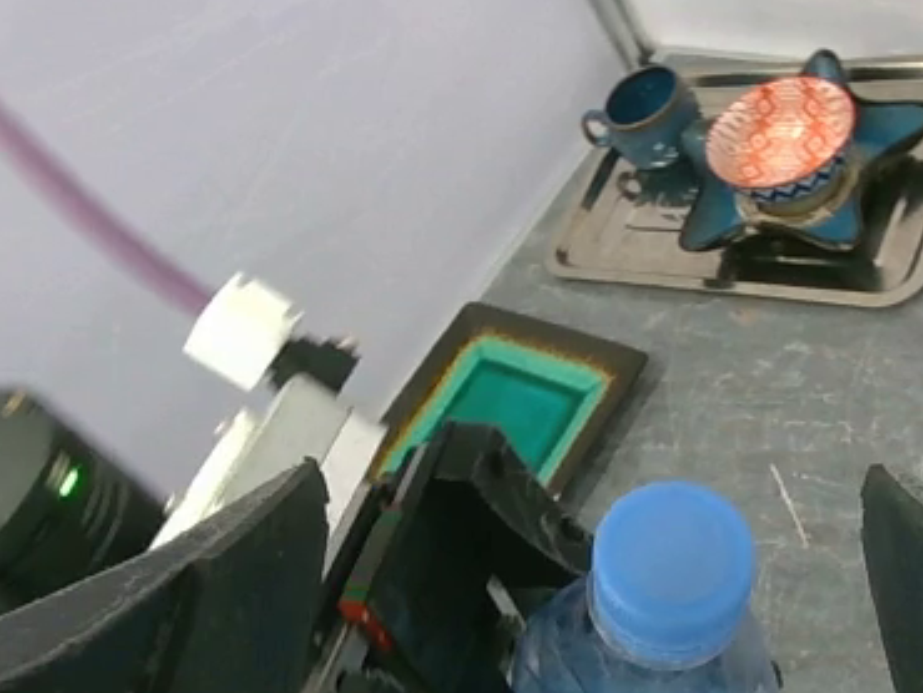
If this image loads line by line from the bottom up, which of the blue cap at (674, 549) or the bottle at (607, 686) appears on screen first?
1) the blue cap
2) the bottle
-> 2) the bottle
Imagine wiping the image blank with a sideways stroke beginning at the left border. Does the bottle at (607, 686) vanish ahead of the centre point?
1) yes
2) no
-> 2) no
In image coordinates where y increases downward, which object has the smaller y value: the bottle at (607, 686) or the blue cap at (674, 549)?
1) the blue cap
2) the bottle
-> 1) the blue cap
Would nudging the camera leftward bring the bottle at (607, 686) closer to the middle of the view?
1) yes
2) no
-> 2) no
